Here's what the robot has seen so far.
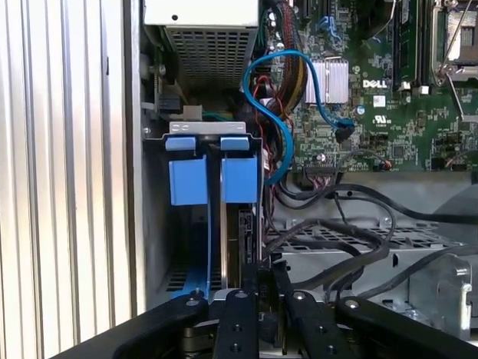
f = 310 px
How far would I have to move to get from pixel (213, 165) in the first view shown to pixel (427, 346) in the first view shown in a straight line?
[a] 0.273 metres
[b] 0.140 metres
b
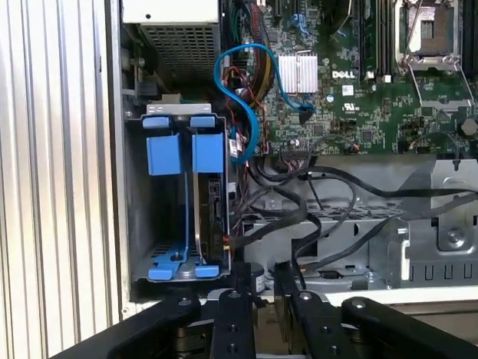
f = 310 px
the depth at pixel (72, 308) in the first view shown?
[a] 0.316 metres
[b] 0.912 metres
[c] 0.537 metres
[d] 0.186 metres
a
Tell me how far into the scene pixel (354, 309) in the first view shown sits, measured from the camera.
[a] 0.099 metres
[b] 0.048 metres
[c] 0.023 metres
a
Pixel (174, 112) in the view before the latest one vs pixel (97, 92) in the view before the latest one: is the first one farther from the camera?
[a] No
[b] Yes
a
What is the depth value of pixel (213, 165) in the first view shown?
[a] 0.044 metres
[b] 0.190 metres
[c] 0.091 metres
b
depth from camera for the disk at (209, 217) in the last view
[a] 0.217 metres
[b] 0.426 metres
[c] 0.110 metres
a
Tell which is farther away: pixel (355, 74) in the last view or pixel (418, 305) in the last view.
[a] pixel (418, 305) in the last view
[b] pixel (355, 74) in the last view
b
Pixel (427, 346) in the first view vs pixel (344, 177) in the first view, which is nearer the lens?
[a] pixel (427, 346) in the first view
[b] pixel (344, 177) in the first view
a
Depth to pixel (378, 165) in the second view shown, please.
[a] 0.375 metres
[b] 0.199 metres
a
